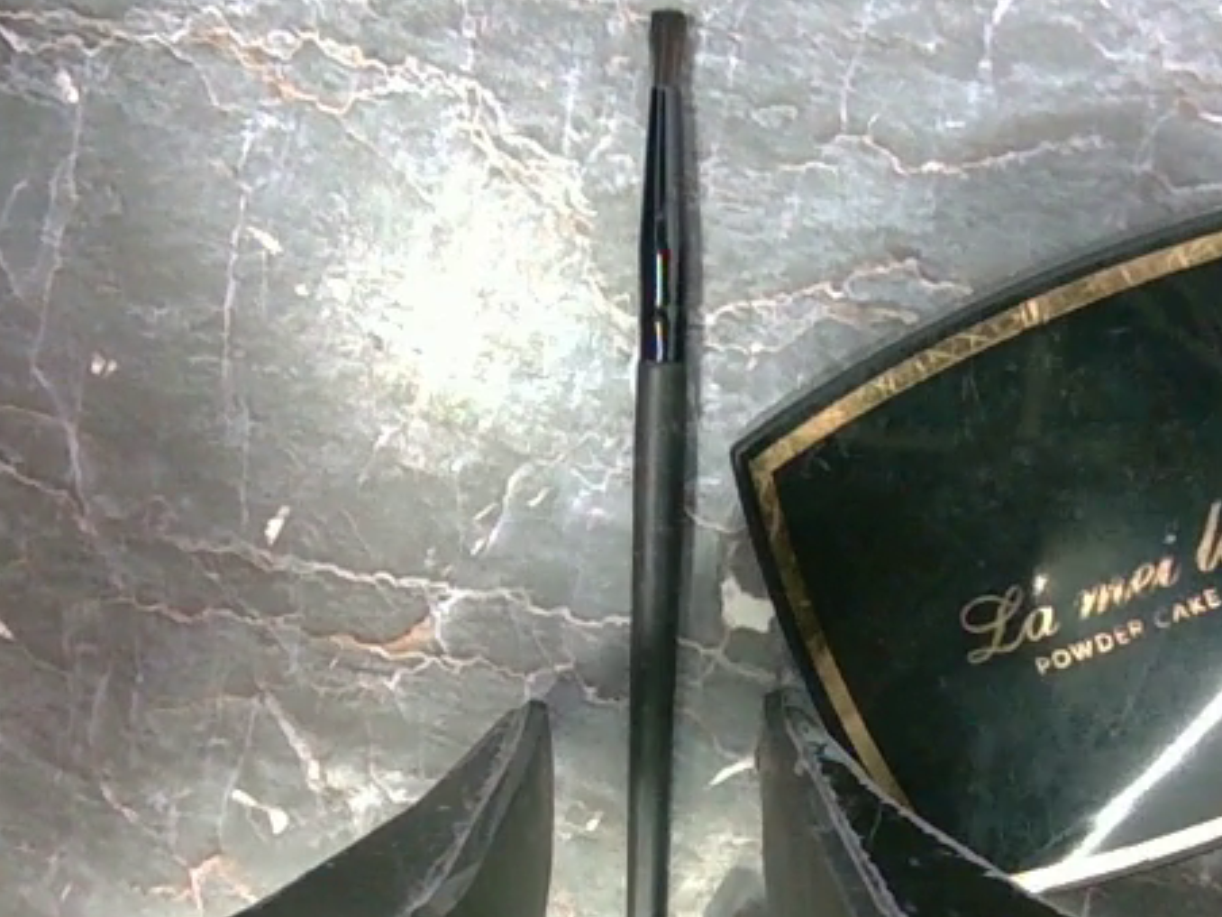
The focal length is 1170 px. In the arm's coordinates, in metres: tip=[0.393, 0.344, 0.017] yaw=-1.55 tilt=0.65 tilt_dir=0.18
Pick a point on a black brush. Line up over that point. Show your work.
Black brush: at (661, 377)
Going straight down, the gripper lands at: (658, 720)
Error right in the picture ≈ 0.001 m
Error up in the picture ≈ 0.044 m
Picture right, in the arm's axes = (cos(yaw), sin(yaw)) = (cos(-1.55), sin(-1.55)) = (0.021, -1.000)
Picture up, in the arm's axes = (-sin(yaw), cos(yaw)) = (1.000, 0.021)
Move = error right × picture right + error up × picture up = 0.001 × (0.021, -1.000) + 0.044 × (1.000, 0.021) = (0.044, 0.000) m
Target = tip + move = (0.393, 0.344) + (0.044, 0.000) = (0.437, 0.344) m
Length of the move = √(0.044² + 0.000²) = 0.044 m
Lined up to begin with (within 0.02 m)? 0.044 ≥ 0.02, so no
